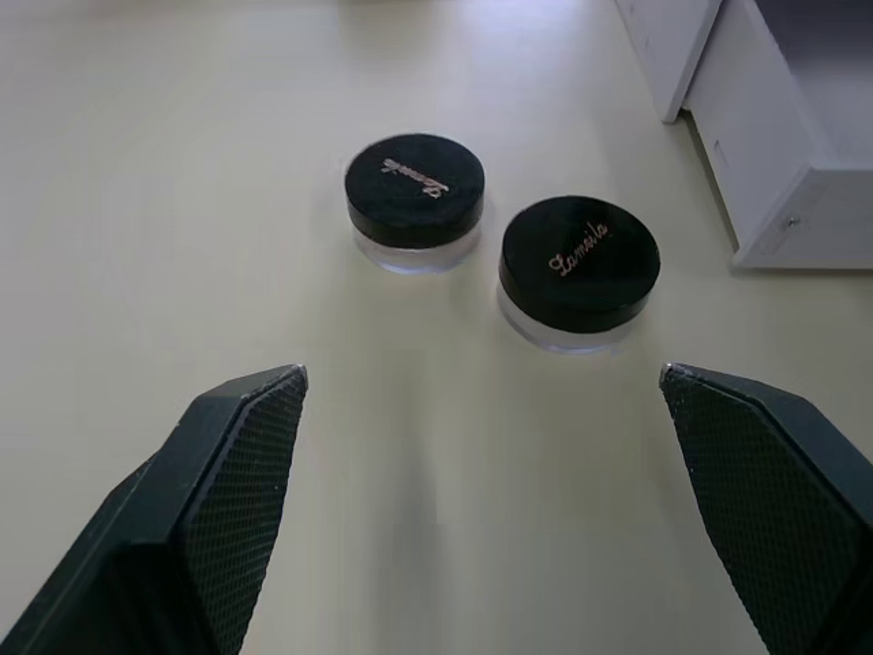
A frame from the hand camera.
the compact located at column 416, row 184 - width (mm)	49
viewer distance to the compact located at column 416, row 184 (mm)	199
